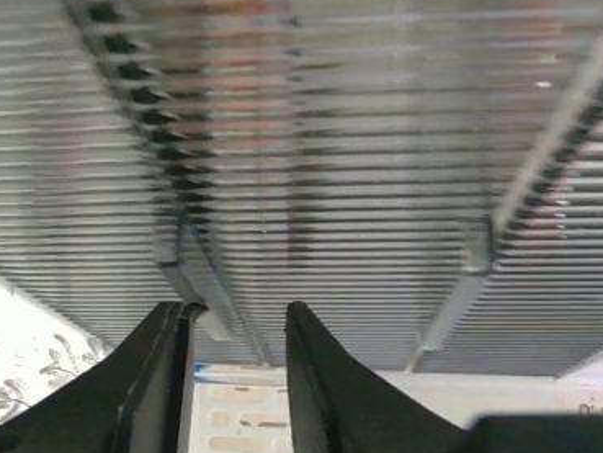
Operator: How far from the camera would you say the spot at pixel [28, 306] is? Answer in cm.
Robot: 18.4 centimetres
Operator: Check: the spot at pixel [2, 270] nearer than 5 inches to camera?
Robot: No
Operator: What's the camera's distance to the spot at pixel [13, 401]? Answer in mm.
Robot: 175 millimetres
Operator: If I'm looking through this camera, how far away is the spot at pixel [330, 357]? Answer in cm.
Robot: 10.7 centimetres
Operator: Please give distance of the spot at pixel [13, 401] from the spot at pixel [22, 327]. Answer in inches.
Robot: 0.7 inches
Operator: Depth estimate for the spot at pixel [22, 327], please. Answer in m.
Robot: 0.179 metres
